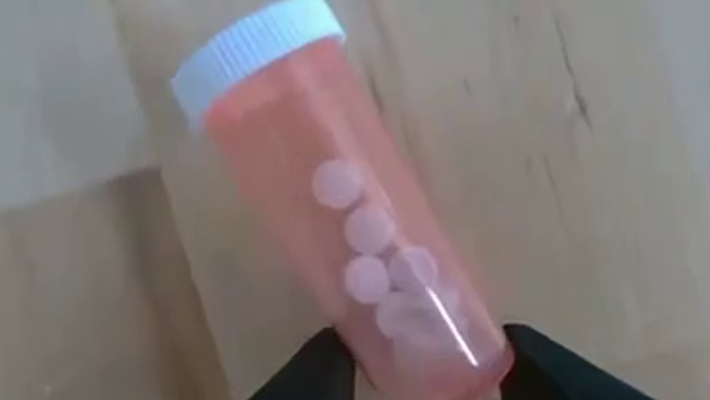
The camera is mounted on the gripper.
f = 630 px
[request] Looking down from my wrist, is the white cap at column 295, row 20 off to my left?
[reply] Yes.
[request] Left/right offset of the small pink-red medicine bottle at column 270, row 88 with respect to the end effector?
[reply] Something like 25 mm left.
